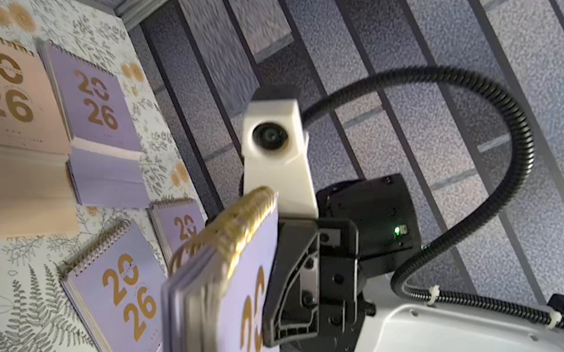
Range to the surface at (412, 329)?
Estimated at 36.5 centimetres.
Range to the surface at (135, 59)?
Estimated at 73.7 centimetres.
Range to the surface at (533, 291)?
Estimated at 77.1 centimetres.
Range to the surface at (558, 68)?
Estimated at 72.4 centimetres.
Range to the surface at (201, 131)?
Estimated at 82.9 centimetres.
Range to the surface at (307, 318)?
Estimated at 24.7 centimetres.
